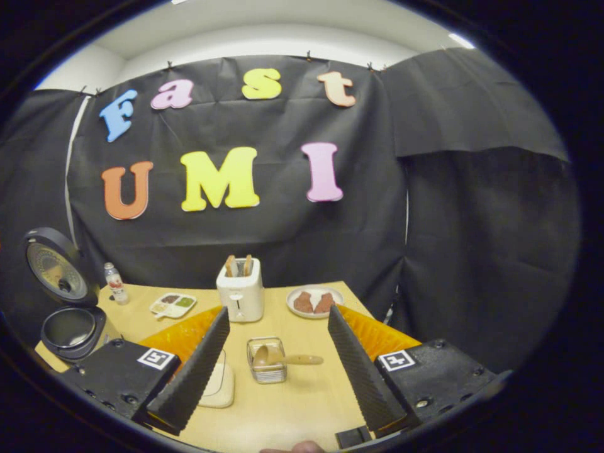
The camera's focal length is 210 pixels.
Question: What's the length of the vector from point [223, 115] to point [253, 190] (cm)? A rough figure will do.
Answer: Straight line: 46 cm.

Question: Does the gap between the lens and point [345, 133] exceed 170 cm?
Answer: no

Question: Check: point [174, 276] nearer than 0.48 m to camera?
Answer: no

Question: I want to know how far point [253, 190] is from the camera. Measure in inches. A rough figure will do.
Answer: The depth is 34 in.

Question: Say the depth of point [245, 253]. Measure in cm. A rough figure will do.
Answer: About 86 cm from the camera.

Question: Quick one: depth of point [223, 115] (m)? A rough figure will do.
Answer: The camera is 0.78 m from point [223, 115].

